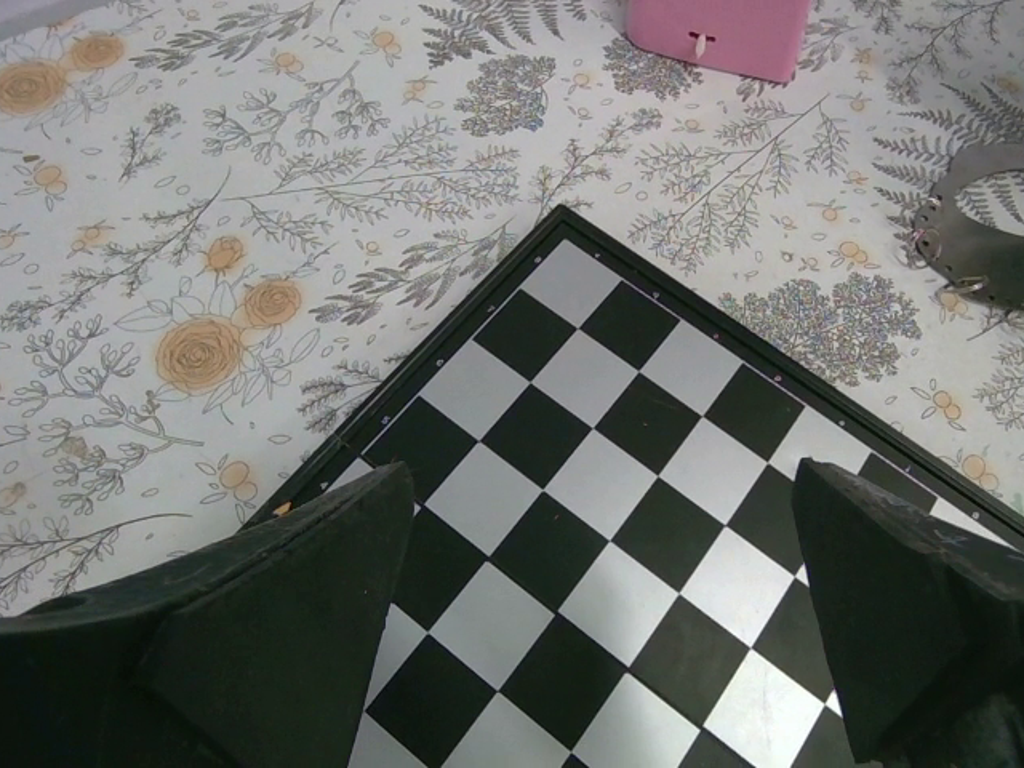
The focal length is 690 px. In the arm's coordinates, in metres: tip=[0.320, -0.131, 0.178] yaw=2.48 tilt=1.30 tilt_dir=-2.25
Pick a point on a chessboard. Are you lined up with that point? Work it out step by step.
Chessboard: pixel (599, 424)
Spot straight below the gripper: (578, 583)
Error right in the image ≈ 0.008 m
Error up in the image ≈ 0.068 m
Image right, in the arm's axes = (cos(yaw), sin(yaw)) = (cos(2.48), sin(2.48)) = (-0.789, 0.614)
Image up, in the arm's axes = (-sin(yaw), cos(yaw)) = (-0.614, -0.789)
Move = error right × image right + error up × image up = 0.008 × (-0.789, 0.614) + 0.068 × (-0.614, -0.789) = (-0.048, -0.049) m
Goal = tip + move = (0.320, -0.131) + (-0.048, -0.049) = (0.272, -0.180) m
Length of the move = √((-0.048)² + (-0.049)²) = 0.069 m
Lined up (within 0.02 m)? 0.069 ≥ 0.02, so no
